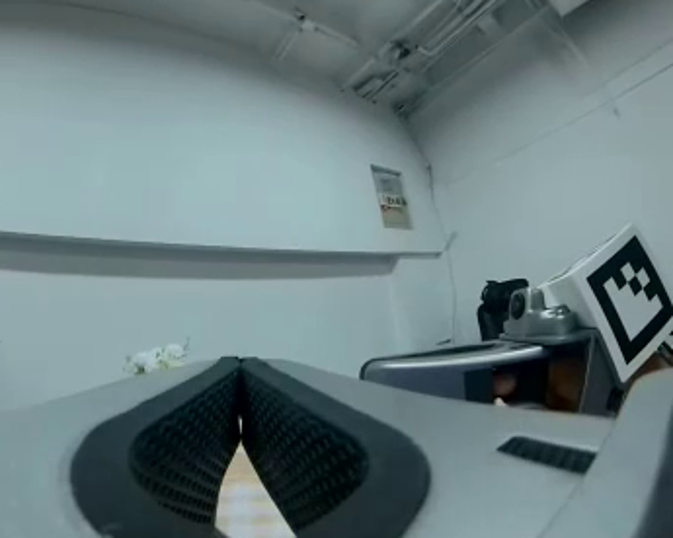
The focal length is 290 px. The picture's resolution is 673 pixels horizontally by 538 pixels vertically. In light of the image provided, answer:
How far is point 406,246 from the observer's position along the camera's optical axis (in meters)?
2.543

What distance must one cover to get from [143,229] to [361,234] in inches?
58.51

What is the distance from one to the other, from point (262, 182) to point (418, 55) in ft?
6.264

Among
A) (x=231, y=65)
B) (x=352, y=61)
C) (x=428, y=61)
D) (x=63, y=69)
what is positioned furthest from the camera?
(x=428, y=61)

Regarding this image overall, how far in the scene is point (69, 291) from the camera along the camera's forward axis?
0.992m

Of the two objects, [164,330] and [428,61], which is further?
[428,61]

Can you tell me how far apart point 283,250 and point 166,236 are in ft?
2.251

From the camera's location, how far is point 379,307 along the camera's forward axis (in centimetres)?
238.4

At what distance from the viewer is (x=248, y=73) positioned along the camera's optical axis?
5.763 feet

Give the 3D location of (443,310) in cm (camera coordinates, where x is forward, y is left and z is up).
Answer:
(283.8, -98.7, -39.1)

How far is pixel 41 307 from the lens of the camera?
2.943 ft

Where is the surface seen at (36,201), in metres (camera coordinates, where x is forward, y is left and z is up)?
(0.811, 1.271, 0.248)

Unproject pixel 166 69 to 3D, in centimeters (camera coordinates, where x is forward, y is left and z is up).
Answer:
(132.3, 97.2, 123.0)

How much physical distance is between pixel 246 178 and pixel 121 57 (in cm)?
110.1

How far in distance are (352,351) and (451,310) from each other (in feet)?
4.188

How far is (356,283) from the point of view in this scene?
7.377ft

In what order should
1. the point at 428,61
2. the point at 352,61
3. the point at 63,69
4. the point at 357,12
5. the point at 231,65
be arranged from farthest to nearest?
1. the point at 428,61
2. the point at 352,61
3. the point at 357,12
4. the point at 231,65
5. the point at 63,69

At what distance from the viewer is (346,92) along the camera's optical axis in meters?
2.498

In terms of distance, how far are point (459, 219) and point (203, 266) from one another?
237.3 centimetres

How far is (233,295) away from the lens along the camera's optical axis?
1.578m

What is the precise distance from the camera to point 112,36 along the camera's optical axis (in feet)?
3.548

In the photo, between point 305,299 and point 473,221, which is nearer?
point 305,299

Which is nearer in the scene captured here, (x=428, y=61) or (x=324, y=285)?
(x=324, y=285)
